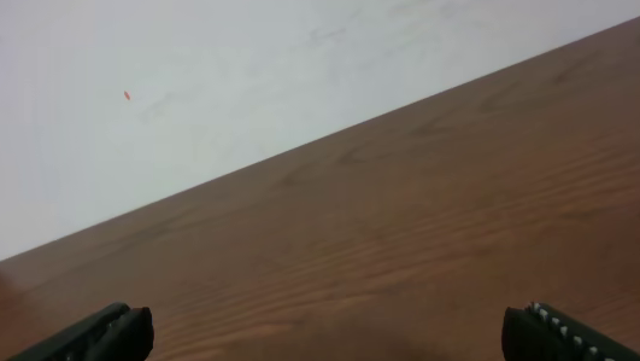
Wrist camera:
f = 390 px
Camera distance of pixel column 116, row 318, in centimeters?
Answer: ~8.8 cm.
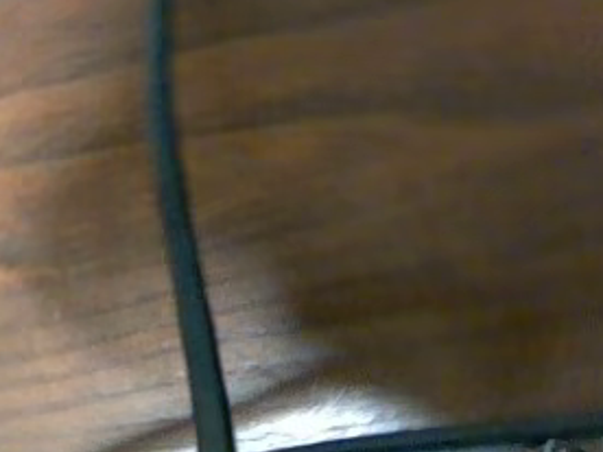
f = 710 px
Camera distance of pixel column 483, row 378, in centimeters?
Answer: ~11.8 cm.
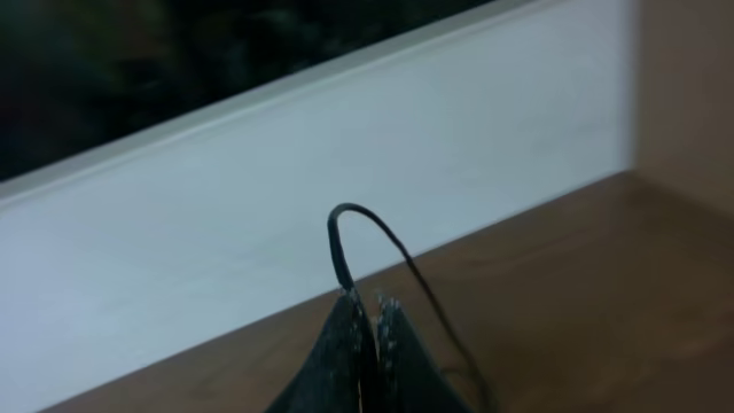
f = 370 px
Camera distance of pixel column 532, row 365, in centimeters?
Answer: ~47.7 cm.
